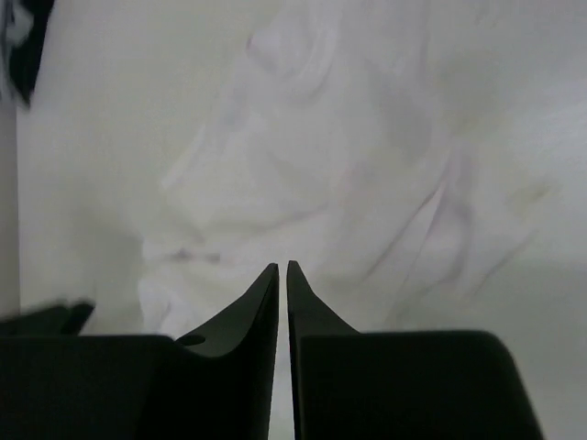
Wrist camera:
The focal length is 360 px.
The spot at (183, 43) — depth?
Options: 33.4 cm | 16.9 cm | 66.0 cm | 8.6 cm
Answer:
33.4 cm
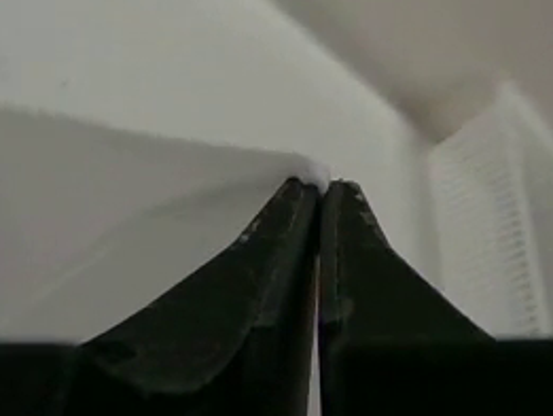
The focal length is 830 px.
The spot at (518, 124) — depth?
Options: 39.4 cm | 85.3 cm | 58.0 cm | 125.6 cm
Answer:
85.3 cm
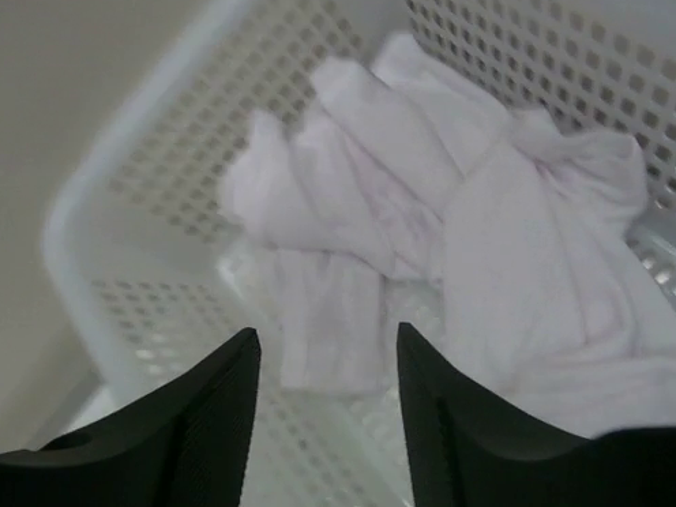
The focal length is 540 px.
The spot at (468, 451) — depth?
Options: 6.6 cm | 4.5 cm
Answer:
6.6 cm
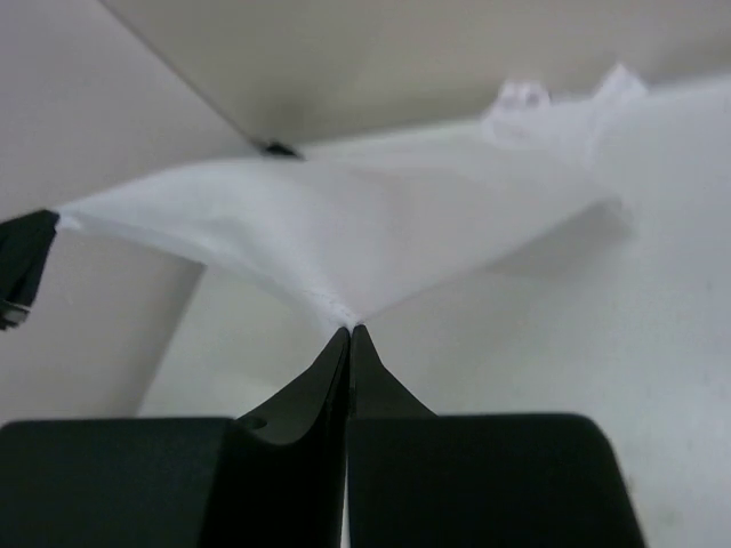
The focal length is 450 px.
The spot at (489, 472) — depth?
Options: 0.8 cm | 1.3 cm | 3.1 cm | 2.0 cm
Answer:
3.1 cm
